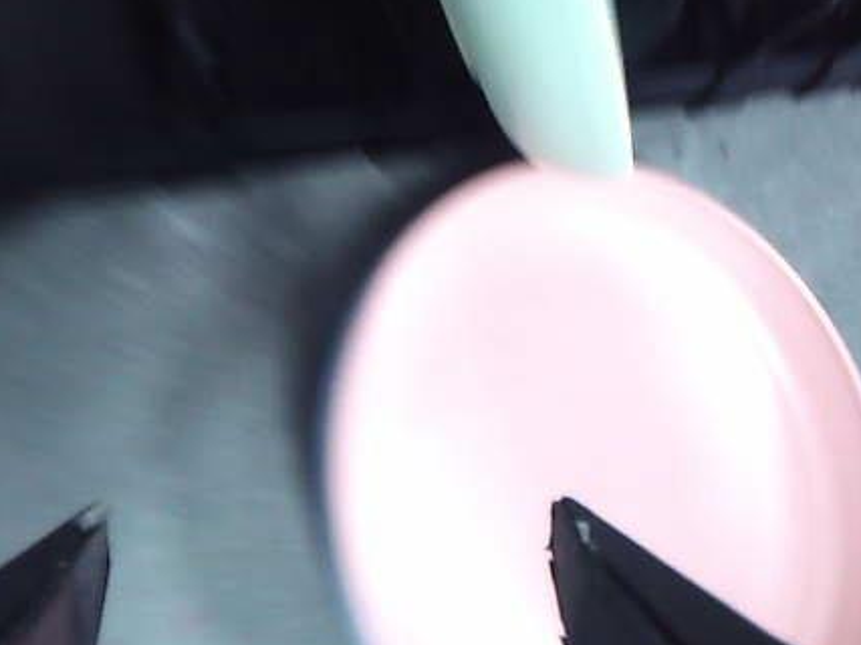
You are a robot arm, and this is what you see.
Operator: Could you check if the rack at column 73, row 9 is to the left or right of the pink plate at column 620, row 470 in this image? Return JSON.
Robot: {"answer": "left"}
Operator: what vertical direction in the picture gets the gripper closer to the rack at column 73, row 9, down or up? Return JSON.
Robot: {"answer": "up"}
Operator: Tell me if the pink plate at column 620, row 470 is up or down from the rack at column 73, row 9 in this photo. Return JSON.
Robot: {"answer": "down"}
